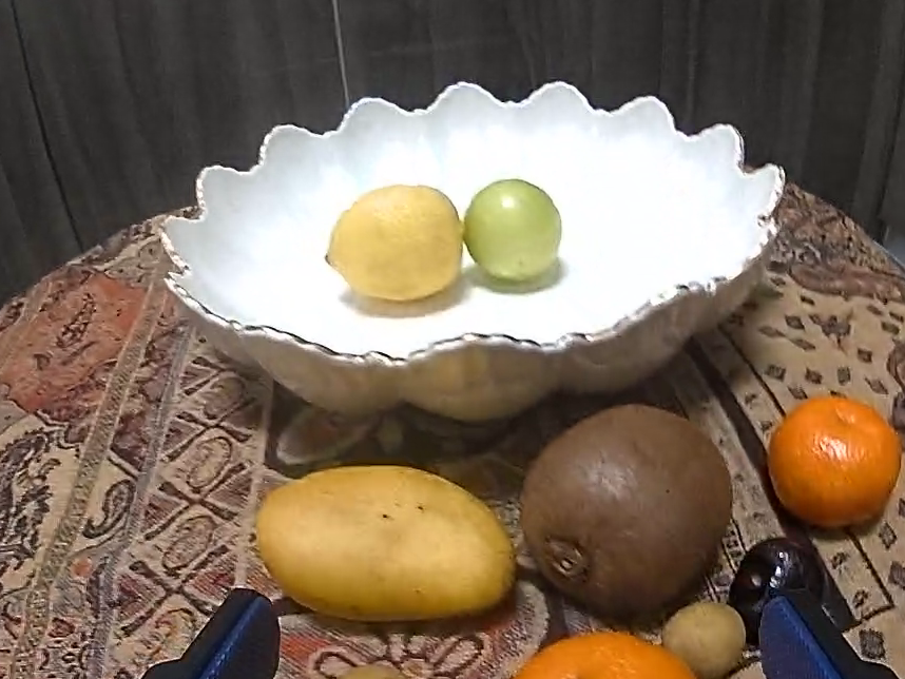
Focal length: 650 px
From end to end, how long is the yellow mango seen at (353, 540)?
=> 7.2 centimetres
How far should the jaws open to grab the brown kiwi seen at (629, 498)?
=> 5.5 centimetres
To pick up the lemon seen at (395, 245), how wide is it across?
=> 6.0 centimetres
Now find how far the yellow mango seen at (353, 540) is from the white scalloped bowl seen at (670, 231).
=> 23.2 centimetres
Could you tell me whether the yellow mango seen at (353, 540) would fit into a gap 2 centimetres wide? (Y/N)
=> N
how far between the lemon seen at (395, 245) and the brown kiwi seen at (629, 498)
=> 16.3 centimetres
